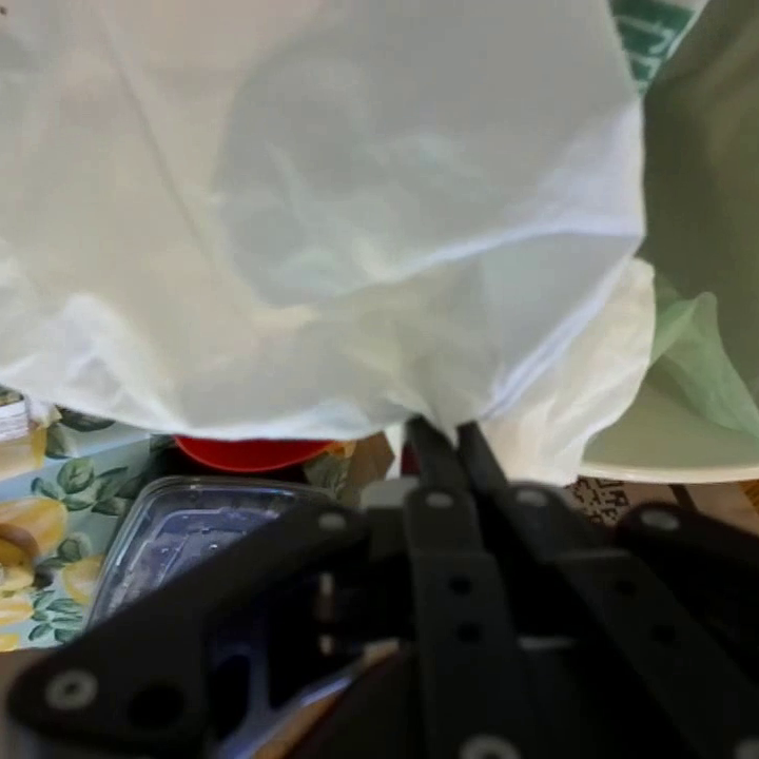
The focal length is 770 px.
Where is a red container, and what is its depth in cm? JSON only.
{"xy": [242, 456], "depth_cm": 48.5}
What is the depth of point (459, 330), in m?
0.145
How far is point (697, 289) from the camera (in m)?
0.334
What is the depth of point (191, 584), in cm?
10.4
